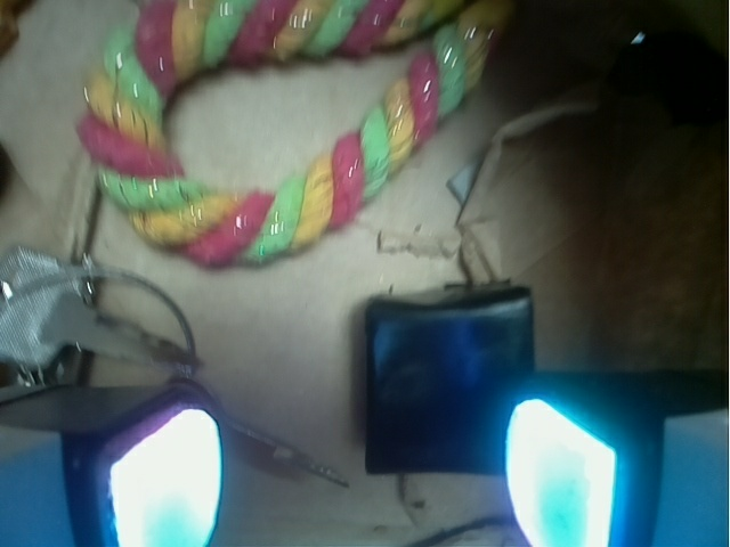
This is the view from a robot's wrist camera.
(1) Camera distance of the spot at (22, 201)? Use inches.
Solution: Roughly 3.4in.
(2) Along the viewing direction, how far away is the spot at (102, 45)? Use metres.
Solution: I'd estimate 0.092m.
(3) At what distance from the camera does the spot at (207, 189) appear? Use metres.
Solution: Its depth is about 0.092m.
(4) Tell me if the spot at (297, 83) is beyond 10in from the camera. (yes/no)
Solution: no
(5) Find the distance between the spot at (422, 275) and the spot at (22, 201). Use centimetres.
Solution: Around 10.9cm.
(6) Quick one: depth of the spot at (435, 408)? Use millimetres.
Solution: That's 89mm.
